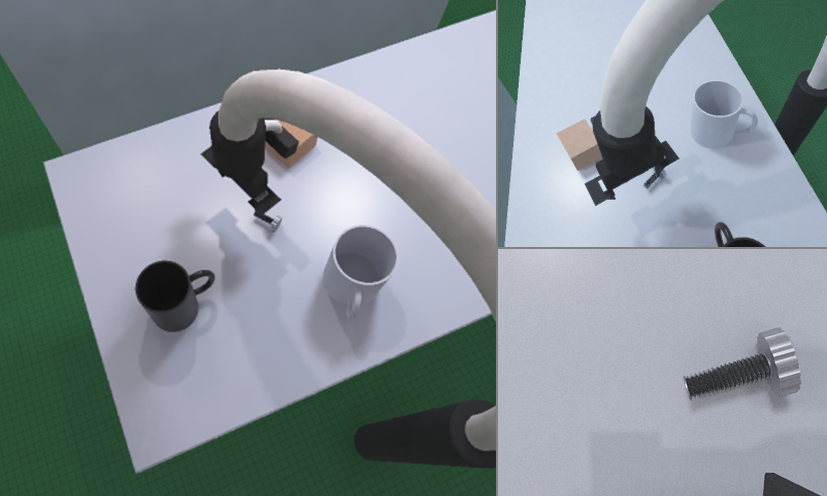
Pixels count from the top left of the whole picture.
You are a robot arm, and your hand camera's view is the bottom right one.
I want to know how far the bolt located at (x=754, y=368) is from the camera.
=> 6 in
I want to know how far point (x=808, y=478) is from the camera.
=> 7 in
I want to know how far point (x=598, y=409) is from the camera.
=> 7 in
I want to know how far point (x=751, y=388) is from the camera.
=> 7 in
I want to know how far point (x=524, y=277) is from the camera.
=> 6 in
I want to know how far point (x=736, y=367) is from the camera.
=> 6 in
